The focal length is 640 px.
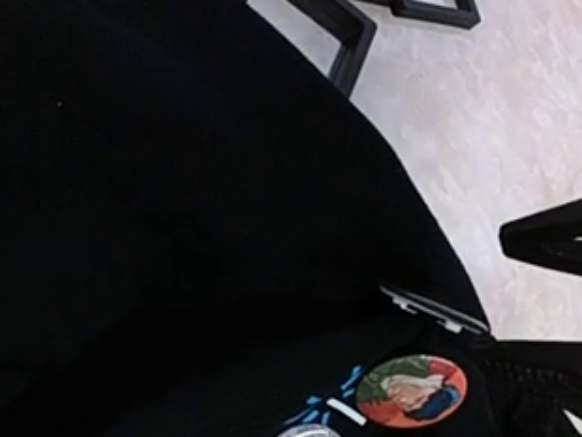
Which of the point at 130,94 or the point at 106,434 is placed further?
the point at 130,94

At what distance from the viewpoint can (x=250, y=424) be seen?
21.5 cm

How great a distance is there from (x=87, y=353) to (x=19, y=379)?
2.4cm

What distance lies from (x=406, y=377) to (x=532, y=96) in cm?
25.3

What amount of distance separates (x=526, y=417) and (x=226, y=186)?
0.673ft

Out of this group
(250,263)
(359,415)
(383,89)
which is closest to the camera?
(250,263)

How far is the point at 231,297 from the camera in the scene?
0.230 m

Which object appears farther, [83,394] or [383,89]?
[383,89]

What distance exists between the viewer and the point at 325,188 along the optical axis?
0.241m

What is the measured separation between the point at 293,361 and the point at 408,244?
0.219 ft

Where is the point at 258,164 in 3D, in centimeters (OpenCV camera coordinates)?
(-1.1, -1.9, 23.1)

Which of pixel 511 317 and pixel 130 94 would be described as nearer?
pixel 130 94

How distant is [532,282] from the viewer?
36.3 cm

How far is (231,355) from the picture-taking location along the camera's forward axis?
0.219 metres

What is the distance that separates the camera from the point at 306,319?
236mm

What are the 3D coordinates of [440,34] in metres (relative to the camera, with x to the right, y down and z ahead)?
(0.089, -0.110, 0.378)

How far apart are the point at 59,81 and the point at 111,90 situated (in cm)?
1.8

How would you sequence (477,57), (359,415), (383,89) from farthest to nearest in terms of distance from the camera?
1. (477,57)
2. (383,89)
3. (359,415)

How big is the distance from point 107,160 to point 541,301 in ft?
0.872

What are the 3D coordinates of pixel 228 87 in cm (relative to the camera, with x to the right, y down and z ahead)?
(-2.2, -4.7, 23.0)

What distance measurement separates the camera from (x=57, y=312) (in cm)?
20.4

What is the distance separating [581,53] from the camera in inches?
18.74

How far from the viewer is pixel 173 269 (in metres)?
0.223
